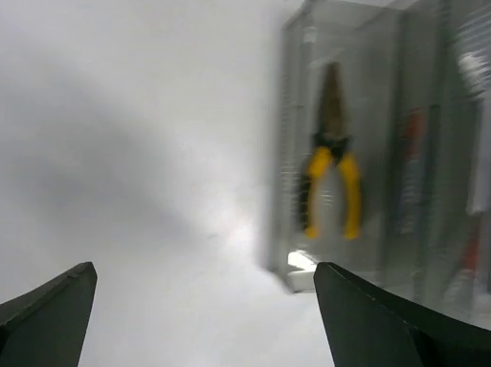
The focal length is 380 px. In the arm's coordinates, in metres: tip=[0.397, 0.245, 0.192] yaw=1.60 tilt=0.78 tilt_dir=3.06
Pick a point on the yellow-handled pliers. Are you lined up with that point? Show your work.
Yellow-handled pliers: at (331, 139)
Where the gripper would land if lowered vertically: (182, 222)
Error right in the image ~ 0.144 m
Error up in the image ~ 0.078 m
Image right, in the arm's axes = (cos(yaw), sin(yaw)) = (cos(1.60), sin(1.60)) = (-0.029, 1.000)
Image up, in the arm's axes = (-sin(yaw), cos(yaw)) = (-1.000, -0.029)
Move = error right * image right + error up * image up = 0.144 * (-0.029, 1.000) + 0.078 * (-1.000, -0.029) = (-0.082, 0.142) m
Goal = tip + move = (0.397, 0.245) + (-0.082, 0.142) = (0.315, 0.387) m
Length of the move = sqrt((-0.082)**2 + 0.142**2) = 0.164 m
Lined up (within 0.02 m)? 0.164 >= 0.02, so no
